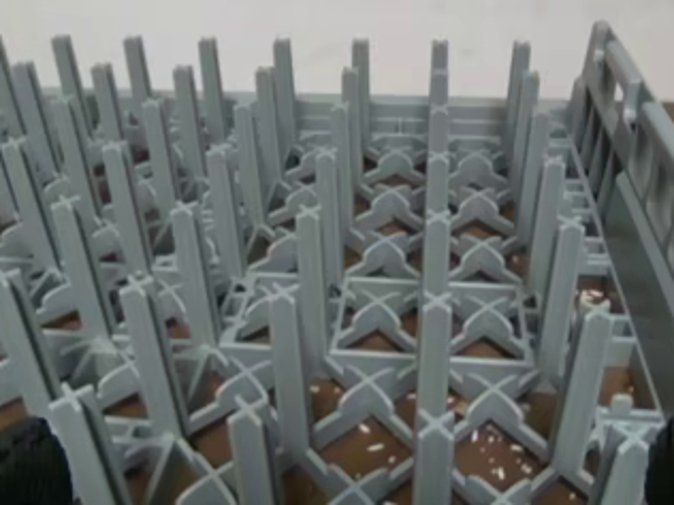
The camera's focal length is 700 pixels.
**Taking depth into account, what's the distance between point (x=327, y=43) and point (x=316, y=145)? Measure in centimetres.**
approximately 14.0 cm

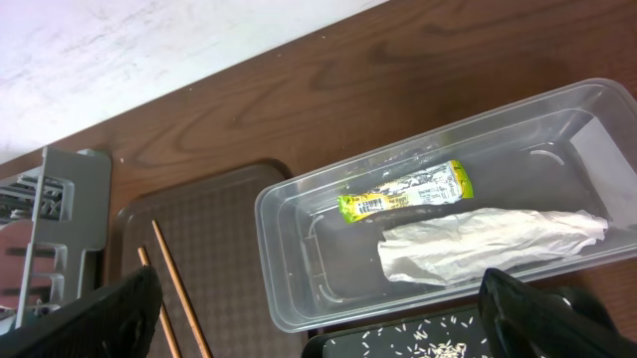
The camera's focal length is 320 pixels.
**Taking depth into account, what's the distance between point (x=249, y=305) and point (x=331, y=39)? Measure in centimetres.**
approximately 38.2 cm

